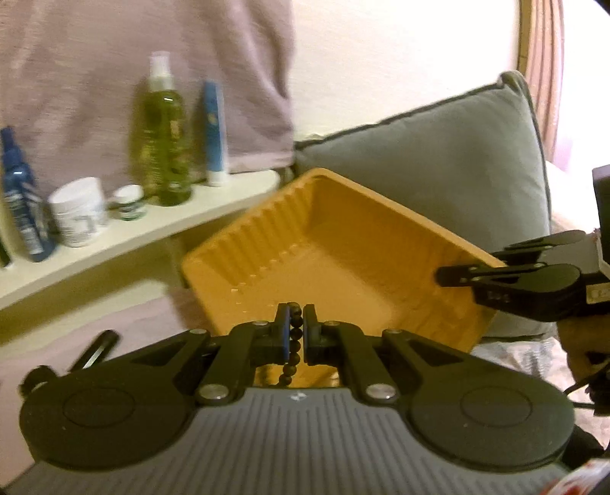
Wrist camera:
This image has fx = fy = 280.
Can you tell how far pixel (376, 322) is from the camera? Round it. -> About 26 cm.
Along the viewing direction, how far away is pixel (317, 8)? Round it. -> About 36 cm.
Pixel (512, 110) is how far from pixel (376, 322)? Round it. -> About 30 cm.
